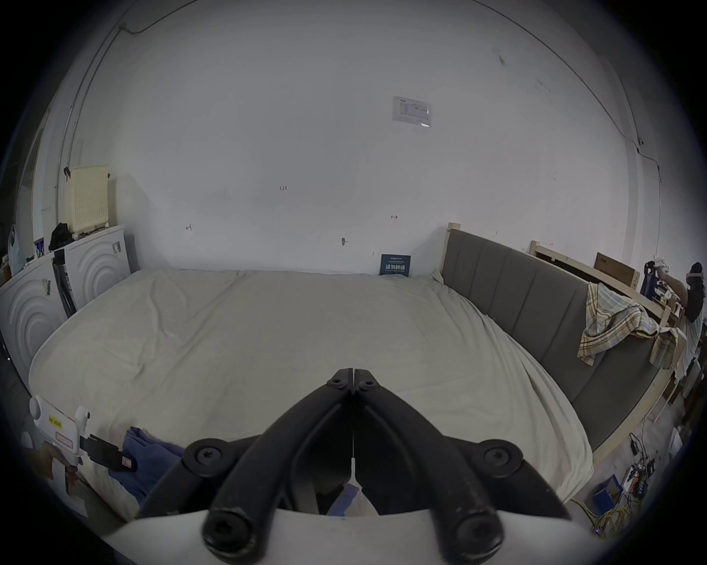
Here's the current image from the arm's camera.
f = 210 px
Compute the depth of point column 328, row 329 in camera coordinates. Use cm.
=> Roughly 64.3 cm.
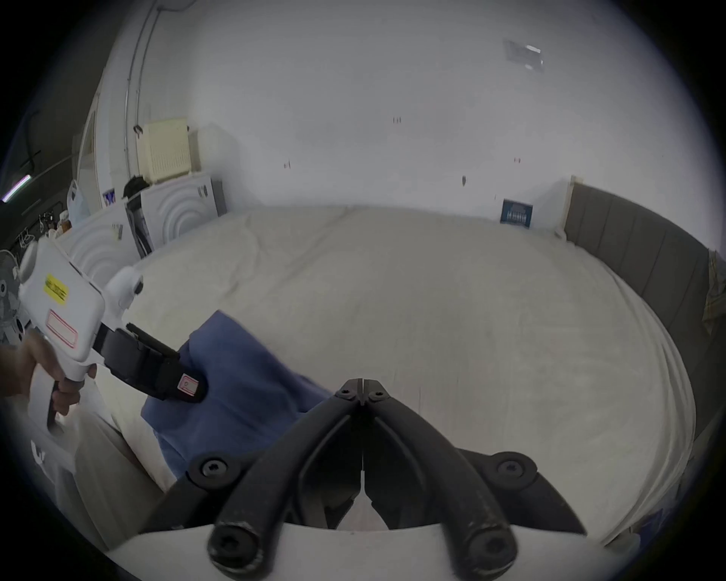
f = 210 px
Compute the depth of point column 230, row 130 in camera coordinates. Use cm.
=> Roughly 101.4 cm.
